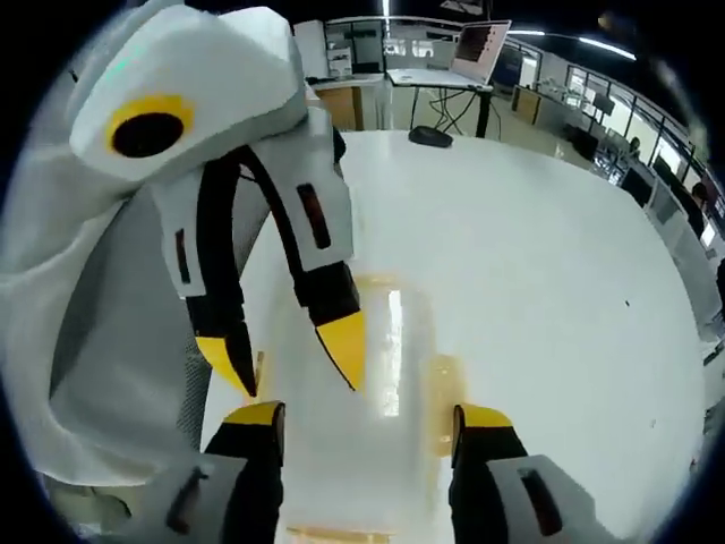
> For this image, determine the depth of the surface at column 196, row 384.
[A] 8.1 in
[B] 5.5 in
[A]
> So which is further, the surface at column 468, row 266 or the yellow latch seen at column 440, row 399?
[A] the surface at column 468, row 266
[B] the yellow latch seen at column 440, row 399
[A]
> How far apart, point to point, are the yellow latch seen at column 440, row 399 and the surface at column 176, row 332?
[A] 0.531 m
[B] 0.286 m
[B]
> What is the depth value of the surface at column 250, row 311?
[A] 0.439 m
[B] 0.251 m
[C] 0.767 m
[B]
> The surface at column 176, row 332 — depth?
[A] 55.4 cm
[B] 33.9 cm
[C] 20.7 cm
[C]
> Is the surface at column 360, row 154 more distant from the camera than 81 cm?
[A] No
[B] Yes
[A]
